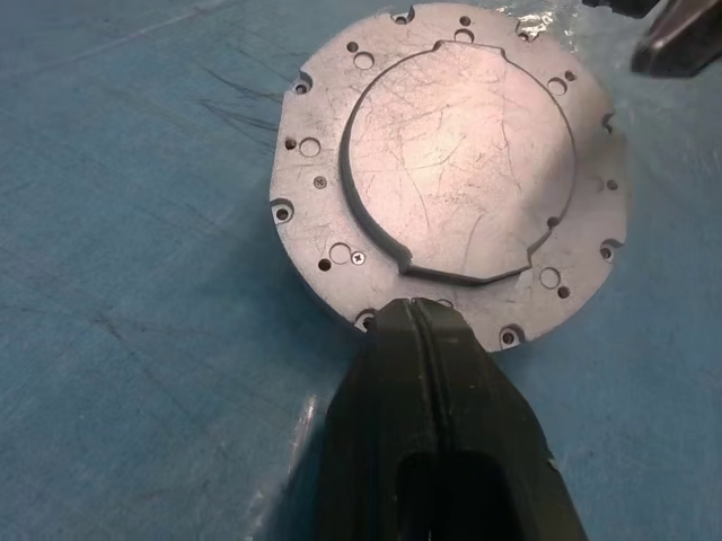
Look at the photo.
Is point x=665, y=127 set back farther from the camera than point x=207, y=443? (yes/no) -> yes
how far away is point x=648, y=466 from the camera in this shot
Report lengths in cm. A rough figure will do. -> 12 cm
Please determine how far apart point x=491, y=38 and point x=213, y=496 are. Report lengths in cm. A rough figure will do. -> 13 cm
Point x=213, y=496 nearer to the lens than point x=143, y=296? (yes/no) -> yes
